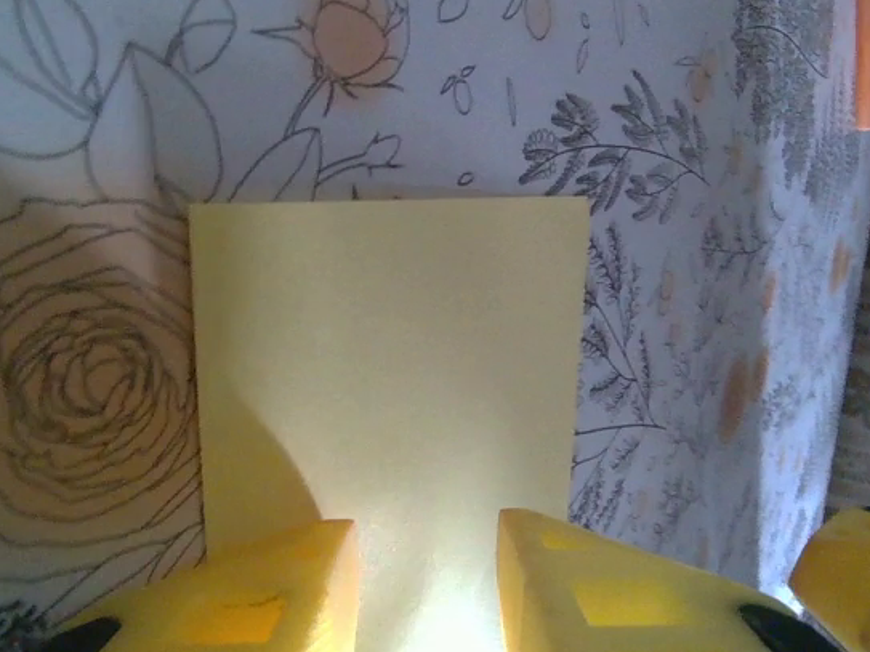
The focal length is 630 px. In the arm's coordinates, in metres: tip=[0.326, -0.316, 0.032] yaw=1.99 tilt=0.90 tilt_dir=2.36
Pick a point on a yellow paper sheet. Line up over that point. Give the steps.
Yellow paper sheet: at (386, 345)
Going straight down, the gripper lands at: (370, 518)
Offset right in the image ≈ 0.003 m
Offset up in the image ≈ 0.029 m
Image right, in the arm's axes = (cos(yaw), sin(yaw)) = (cos(1.99), sin(1.99)) = (-0.407, 0.913)
Image up, in the arm's axes = (-sin(yaw), cos(yaw)) = (-0.913, -0.407)
Move = offset right × image right + offset up × image up = 0.003 × (-0.407, 0.913) + 0.029 × (-0.913, -0.407) = (-0.028, -0.009) m
New position = tip + move = (0.326, -0.316) + (-0.028, -0.009) = (0.298, -0.325) m
Distance to move = √((-0.028)² + (-0.009)²) = 0.029 m
Lined up before moving (within 0.02 m)? 0.029 ≥ 0.02, so no
